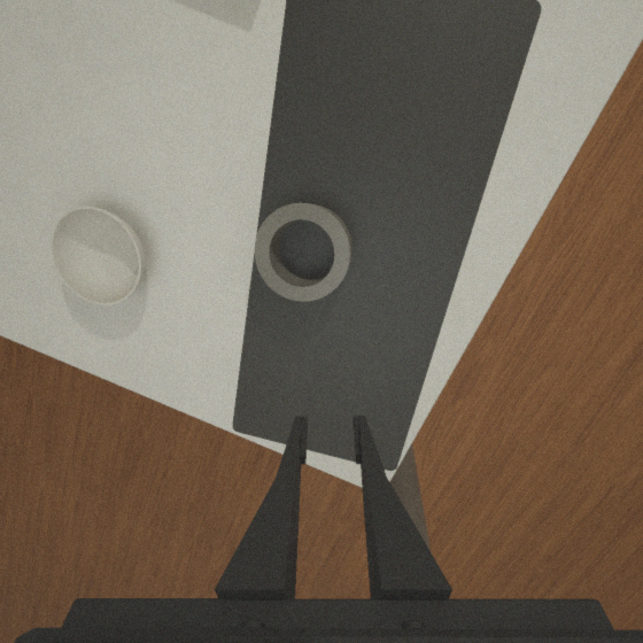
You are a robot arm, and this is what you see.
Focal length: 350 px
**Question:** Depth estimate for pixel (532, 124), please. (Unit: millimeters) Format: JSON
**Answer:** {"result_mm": 376}

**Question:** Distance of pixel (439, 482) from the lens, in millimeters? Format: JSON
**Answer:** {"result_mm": 1307}

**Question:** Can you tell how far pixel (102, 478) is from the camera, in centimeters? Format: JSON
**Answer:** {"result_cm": 153.7}

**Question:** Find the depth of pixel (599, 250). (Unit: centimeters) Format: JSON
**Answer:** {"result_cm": 100.8}

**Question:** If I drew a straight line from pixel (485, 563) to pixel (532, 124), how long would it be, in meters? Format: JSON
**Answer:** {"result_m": 1.594}

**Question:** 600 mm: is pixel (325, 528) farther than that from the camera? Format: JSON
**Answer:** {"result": true}

